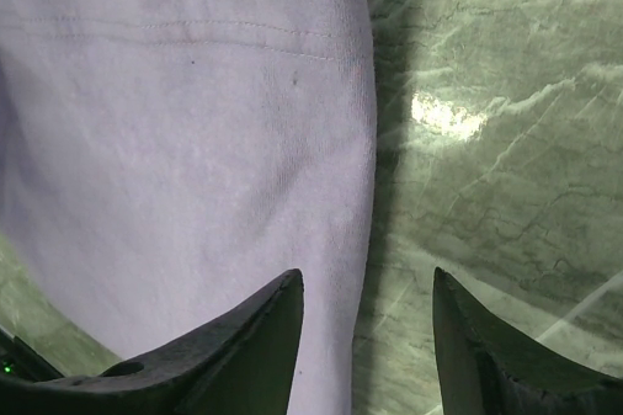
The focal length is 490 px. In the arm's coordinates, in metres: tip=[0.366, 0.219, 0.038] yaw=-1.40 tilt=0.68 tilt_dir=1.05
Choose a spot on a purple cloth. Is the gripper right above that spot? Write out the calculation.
Purple cloth: pixel (177, 110)
Spot straight below the gripper: (405, 248)
Offset right in the image ≈ -0.087 m
Offset up in the image ≈ 0.040 m
Image right, in the arm's axes = (cos(yaw), sin(yaw)) = (cos(-1.40), sin(-1.40)) = (0.170, -0.985)
Image up, in the arm's axes = (-sin(yaw), cos(yaw)) = (0.985, 0.170)
Move = offset right × image right + offset up × image up = -0.087 × (0.170, -0.985) + 0.040 × (0.985, 0.170) = (0.025, 0.092) m
New position = tip + move = (0.366, 0.219) + (0.025, 0.092) = (0.391, 0.311) m
Length of the move = √(0.025² + 0.092²) = 0.095 m
Lined up (within 0.02 m)? 0.095 ≥ 0.02, so no
